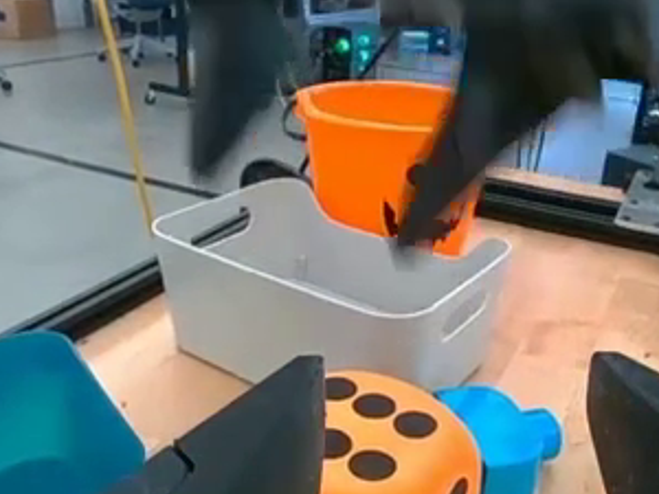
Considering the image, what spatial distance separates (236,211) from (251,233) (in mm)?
21

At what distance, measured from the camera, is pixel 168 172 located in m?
3.335

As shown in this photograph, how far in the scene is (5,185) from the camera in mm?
3159

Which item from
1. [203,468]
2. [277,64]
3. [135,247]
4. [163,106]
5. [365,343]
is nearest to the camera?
[203,468]

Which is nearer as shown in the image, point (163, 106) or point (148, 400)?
point (148, 400)

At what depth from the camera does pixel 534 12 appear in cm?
17.8

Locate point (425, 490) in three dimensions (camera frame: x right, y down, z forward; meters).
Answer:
(0.033, 0.084, 0.243)

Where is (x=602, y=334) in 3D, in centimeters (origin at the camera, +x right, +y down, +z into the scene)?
(19.5, 6.3, 49.2)

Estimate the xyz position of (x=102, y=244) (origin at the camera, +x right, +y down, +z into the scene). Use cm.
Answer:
(-81.2, -0.7, 263.5)

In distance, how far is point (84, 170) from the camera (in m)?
3.377

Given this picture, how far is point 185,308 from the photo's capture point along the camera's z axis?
0.440 meters

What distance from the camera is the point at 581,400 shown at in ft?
1.382

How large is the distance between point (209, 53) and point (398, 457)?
0.509 feet

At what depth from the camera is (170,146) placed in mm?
3694

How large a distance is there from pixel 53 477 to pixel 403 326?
0.600ft

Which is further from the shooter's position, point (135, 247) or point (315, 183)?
point (135, 247)

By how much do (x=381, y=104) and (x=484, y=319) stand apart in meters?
0.240

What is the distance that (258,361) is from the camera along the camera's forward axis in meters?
0.415

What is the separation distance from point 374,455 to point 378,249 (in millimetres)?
259

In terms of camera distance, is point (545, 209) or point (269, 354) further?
point (545, 209)

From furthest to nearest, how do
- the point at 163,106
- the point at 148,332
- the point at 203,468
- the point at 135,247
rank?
1. the point at 163,106
2. the point at 135,247
3. the point at 148,332
4. the point at 203,468

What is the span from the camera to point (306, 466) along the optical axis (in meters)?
0.090
